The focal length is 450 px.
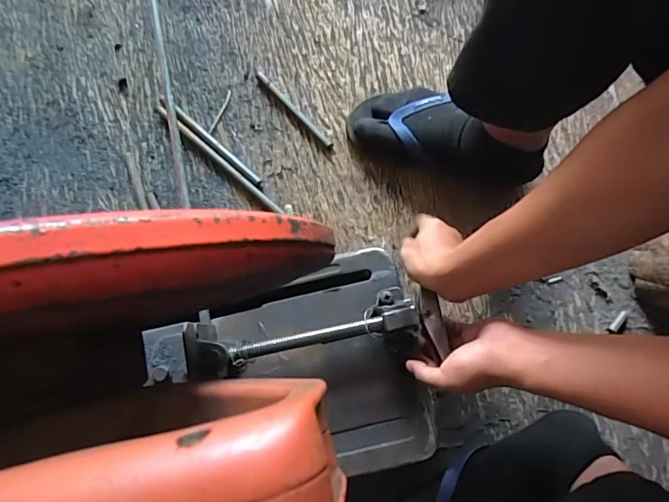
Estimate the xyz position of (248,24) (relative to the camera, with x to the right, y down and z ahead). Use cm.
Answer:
(-12.8, -33.8, 67.9)

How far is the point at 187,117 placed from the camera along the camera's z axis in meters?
0.647

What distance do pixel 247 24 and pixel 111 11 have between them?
20.5 centimetres

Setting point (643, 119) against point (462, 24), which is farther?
point (462, 24)

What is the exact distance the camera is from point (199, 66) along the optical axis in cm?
66.7

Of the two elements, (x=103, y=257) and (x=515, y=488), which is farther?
(x=515, y=488)

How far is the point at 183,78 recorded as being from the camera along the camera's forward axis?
0.663 m

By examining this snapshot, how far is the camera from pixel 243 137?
0.652 metres

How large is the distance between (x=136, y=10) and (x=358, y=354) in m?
0.597

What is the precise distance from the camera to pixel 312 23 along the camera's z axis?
67.9 centimetres

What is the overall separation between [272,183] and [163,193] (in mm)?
155

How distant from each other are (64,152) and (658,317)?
85.4 centimetres

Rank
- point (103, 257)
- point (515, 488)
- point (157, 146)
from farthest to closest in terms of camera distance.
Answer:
point (157, 146)
point (515, 488)
point (103, 257)

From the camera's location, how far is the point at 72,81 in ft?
2.185

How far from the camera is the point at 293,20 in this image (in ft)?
2.234

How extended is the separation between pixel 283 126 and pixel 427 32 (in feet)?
0.855

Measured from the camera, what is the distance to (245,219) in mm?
205

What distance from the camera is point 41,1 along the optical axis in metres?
0.687

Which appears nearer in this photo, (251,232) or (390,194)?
(251,232)

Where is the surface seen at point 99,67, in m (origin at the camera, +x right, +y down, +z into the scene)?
(-0.345, -0.270, 0.668)

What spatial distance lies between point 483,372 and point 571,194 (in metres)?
0.172

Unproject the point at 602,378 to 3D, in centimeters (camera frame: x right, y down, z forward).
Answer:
(20.4, 9.7, 34.6)

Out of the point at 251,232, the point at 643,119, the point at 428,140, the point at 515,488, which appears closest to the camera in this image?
the point at 251,232
